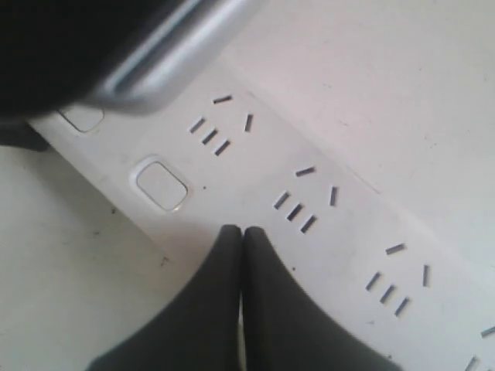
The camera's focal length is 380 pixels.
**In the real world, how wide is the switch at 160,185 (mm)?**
11mm.

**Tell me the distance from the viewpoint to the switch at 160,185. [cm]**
13.9cm.

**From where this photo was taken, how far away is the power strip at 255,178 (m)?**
0.144m.

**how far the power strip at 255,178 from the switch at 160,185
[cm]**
3.5cm.

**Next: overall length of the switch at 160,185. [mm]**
19mm.

